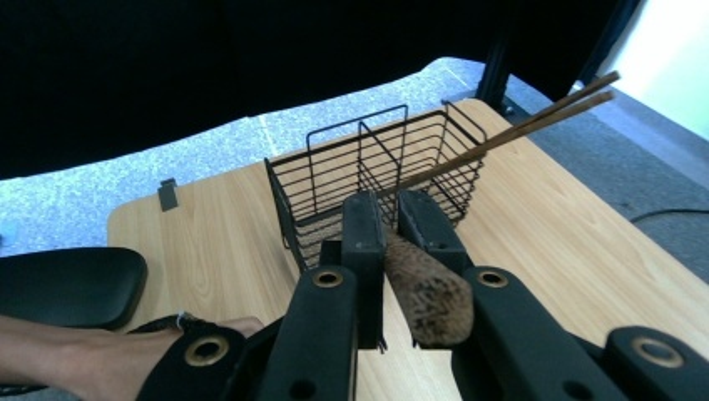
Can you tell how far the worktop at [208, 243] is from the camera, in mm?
Close to 441 mm.

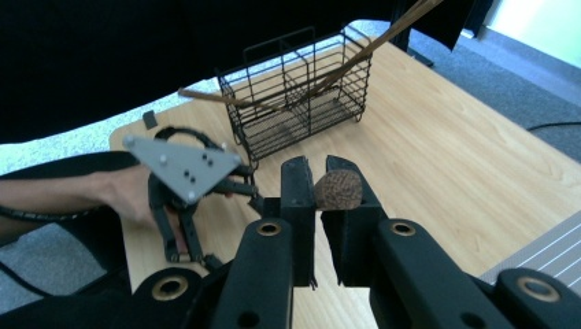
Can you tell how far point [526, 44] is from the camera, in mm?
Close to 1542 mm.

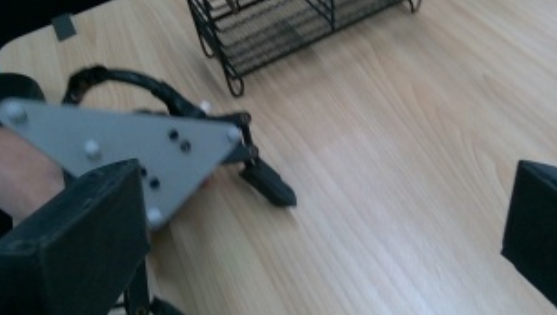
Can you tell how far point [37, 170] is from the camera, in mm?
Close to 241 mm.

